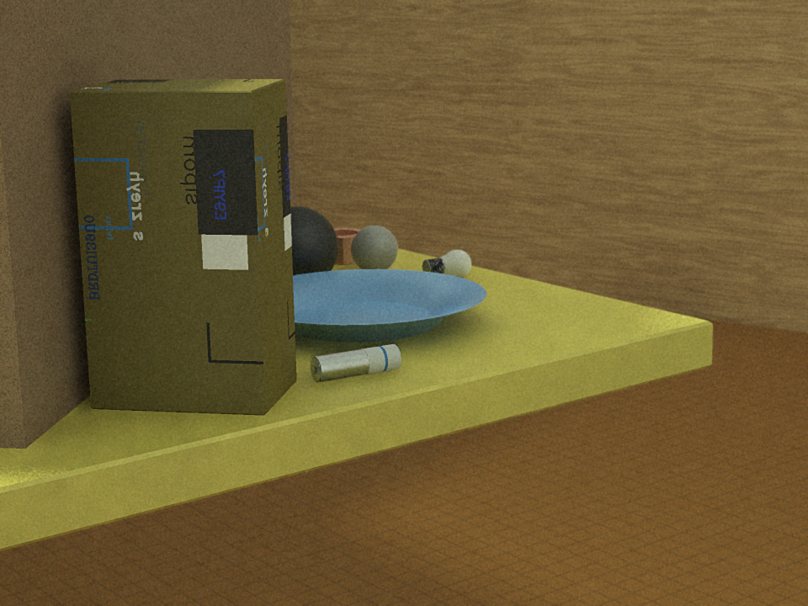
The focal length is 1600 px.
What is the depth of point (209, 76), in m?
1.080
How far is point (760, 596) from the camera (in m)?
2.750
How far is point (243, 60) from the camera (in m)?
1.169
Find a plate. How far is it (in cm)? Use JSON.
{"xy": [377, 303], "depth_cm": 104.3}
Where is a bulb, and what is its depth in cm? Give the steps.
Location: (449, 264)
Edges: (432, 259), (471, 265)
Apparent span = sqrt((471 - 432)**2 + (265 - 259)**2) = 39 px
Physical span ~ 2.8 cm
Depth = focal length * physical span / apparent span = 1600 * 2.8 / 39 = 114.9 cm
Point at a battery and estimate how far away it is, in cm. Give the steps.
Location: (355, 363)
Edges: (310, 370), (400, 356)
Apparent span = sqrt((400 - 310)**2 + (370 - 356)**2) = 91 px
Physical span ~ 5.3 cm
Depth = focal length * physical span / apparent span = 1600 * 5.3 / 91 = 93.2 cm
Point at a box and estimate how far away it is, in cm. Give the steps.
Location: (185, 243)
Edges: (177, 79), (189, 411)
Apparent span = sqrt((189 - 177)**2 + (411 - 79)**2) = 332 px
Physical span ~ 17.1 cm
Depth = focal length * physical span / apparent span = 1600 * 17.1 / 332 = 82.4 cm
